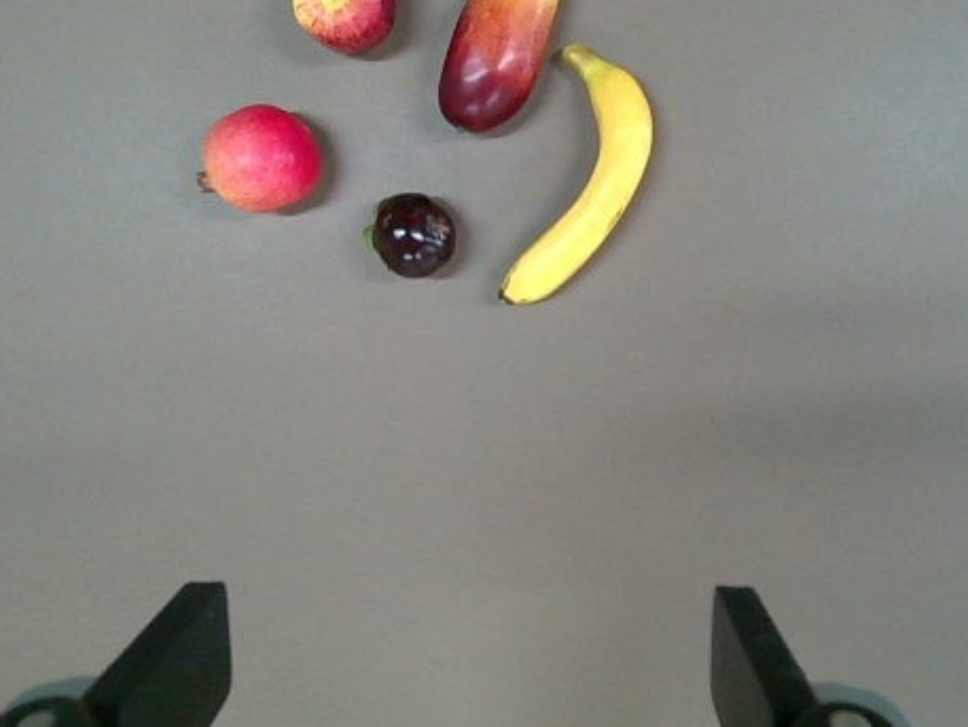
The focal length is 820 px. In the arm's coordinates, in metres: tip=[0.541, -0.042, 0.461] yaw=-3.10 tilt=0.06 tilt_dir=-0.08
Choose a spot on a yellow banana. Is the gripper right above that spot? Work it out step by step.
Yellow banana: pixel (589, 185)
Spot straight below the gripper: (544, 350)
Error right in the image ≈ 0.036 m
Error up in the image ≈ 0.121 m
Image right, in the arm's axes = (cos(yaw), sin(yaw)) = (cos(-3.10), sin(-3.10)) = (-0.999, -0.042)
Image up, in the arm's axes = (-sin(yaw), cos(yaw)) = (0.042, -0.999)
Move = error right × image right + error up × image up = 0.036 × (-0.999, -0.042) + 0.121 × (0.042, -0.999) = (-0.031, -0.122) m
Goal = tip + move = (0.541, -0.042) + (-0.031, -0.122) = (0.510, -0.164) m
Distance to move = √((-0.031)² + (-0.122)²) = 0.126 m
Lined up (within 0.02 m)? 0.126 ≥ 0.02, so no
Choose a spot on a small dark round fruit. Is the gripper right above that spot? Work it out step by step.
Small dark round fruit: pixel (414, 232)
Spot straight below the gripper: (544, 350)
Error right in the image ≈ -0.087 m
Error up in the image ≈ 0.090 m
Image right, in the arm's axes = (cos(yaw), sin(yaw)) = (cos(-3.10), sin(-3.10)) = (-0.999, -0.042)
Image up, in the arm's axes = (-sin(yaw), cos(yaw)) = (0.042, -0.999)
Move = error right × image right + error up × image up = -0.087 × (-0.999, -0.042) + 0.090 × (0.042, -0.999) = (0.091, -0.086) m
Goal = tip + move = (0.541, -0.042) + (0.091, -0.086) = (0.632, -0.128) m
Distance to move = √(0.091² + (-0.086)²) = 0.125 m
Lined up (within 0.02 m)? 0.125 ≥ 0.02, so no
